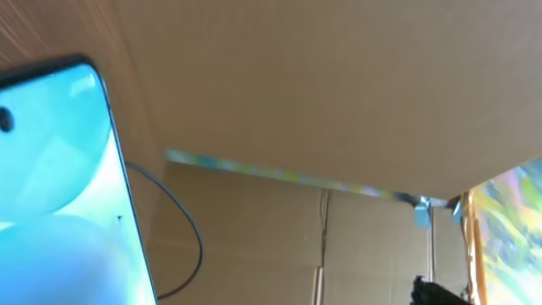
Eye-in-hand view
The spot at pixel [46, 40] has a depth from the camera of 312 mm.
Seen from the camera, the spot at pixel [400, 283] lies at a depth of 941 mm.
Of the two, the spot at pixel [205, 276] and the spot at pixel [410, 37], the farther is the spot at pixel [205, 276].
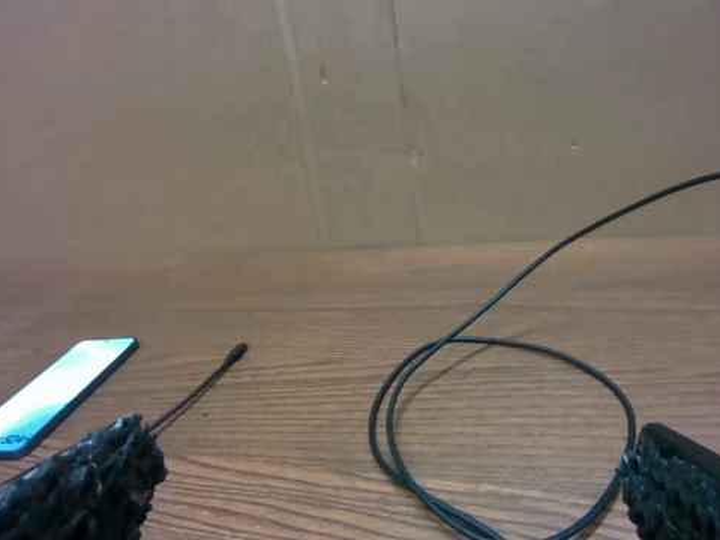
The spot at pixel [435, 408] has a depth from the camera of 365 mm.
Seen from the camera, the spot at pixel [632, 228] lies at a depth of 556 mm.
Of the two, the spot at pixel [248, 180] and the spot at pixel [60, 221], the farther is the spot at pixel [60, 221].
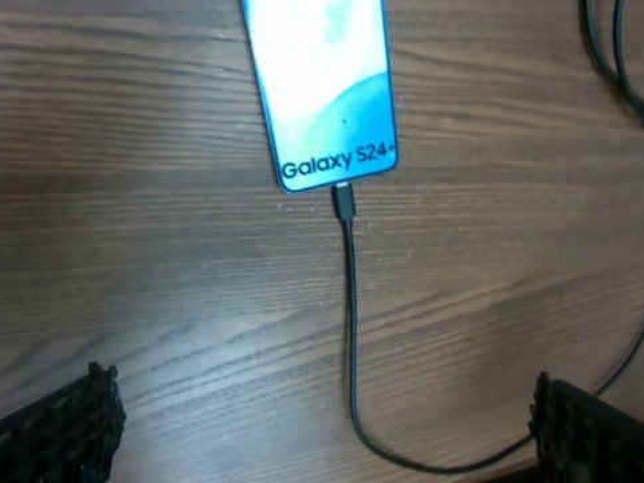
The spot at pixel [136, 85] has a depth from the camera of 218 mm.
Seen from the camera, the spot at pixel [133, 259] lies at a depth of 244 mm.
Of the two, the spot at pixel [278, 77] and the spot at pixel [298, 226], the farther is the spot at pixel [298, 226].
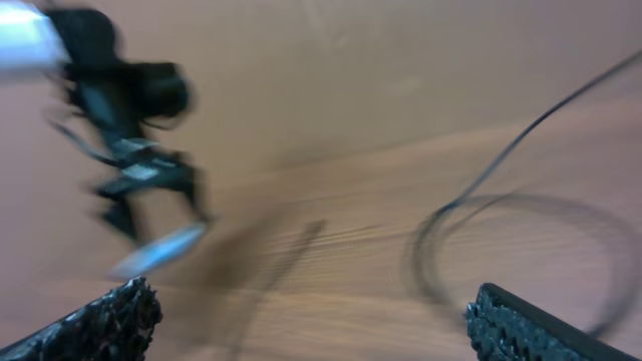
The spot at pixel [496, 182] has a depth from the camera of 413 mm.
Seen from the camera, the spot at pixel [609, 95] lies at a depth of 470 mm.
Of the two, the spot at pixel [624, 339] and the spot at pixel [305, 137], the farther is the spot at pixel [305, 137].
